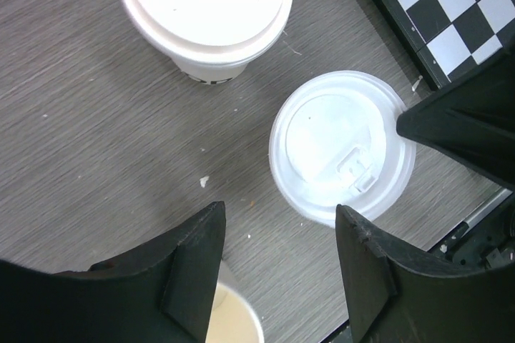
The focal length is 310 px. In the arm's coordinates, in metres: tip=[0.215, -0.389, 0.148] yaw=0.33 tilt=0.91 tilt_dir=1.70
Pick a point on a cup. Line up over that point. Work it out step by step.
Cup: at (216, 33)
Spot straight below the gripper: (246, 195)
Error right in the image: about -0.030 m
Error up in the image: about 0.088 m
Image right, in the arm's axes = (cos(yaw), sin(yaw)) = (cos(0.33), sin(0.33)) = (0.946, 0.324)
Image up, in the arm's axes = (-sin(yaw), cos(yaw)) = (-0.324, 0.946)
Move = error right * image right + error up * image up = -0.030 * (0.946, 0.324) + 0.088 * (-0.324, 0.946) = (-0.057, 0.074) m
Target = tip + move = (0.215, -0.389) + (-0.057, 0.074) = (0.158, -0.315) m
Distance to move = sqrt((-0.057)^2 + 0.074^2) = 0.093 m
Lined up to begin with (within 0.02 m)? 0.093 >= 0.02, so no
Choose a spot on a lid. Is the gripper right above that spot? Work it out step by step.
Lid: at (342, 158)
Spot straight below the gripper: (246, 195)
Error right in the image: about 0.049 m
Error up in the image: about 0.028 m
Image right, in the arm's axes = (cos(yaw), sin(yaw)) = (cos(0.33), sin(0.33)) = (0.946, 0.324)
Image up, in the arm's axes = (-sin(yaw), cos(yaw)) = (-0.324, 0.946)
Move = error right * image right + error up * image up = 0.049 * (0.946, 0.324) + 0.028 * (-0.324, 0.946) = (0.037, 0.042) m
Target = tip + move = (0.215, -0.389) + (0.037, 0.042) = (0.252, -0.347) m
Distance to move = sqrt(0.037^2 + 0.042^2) = 0.056 m
Lined up (within 0.02 m)? 0.056 >= 0.02, so no
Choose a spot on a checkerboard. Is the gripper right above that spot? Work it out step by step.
Checkerboard: at (454, 30)
Spot straight below the gripper: (246, 195)
Error right in the image: about 0.195 m
Error up in the image: about 0.157 m
Image right, in the arm's axes = (cos(yaw), sin(yaw)) = (cos(0.33), sin(0.33)) = (0.946, 0.324)
Image up, in the arm's axes = (-sin(yaw), cos(yaw)) = (-0.324, 0.946)
Move = error right * image right + error up * image up = 0.195 * (0.946, 0.324) + 0.157 * (-0.324, 0.946) = (0.134, 0.212) m
Target = tip + move = (0.215, -0.389) + (0.134, 0.212) = (0.349, -0.177) m
Distance to move = sqrt(0.134^2 + 0.212^2) = 0.251 m
Lined up (within 0.02 m)? 0.251 >= 0.02, so no
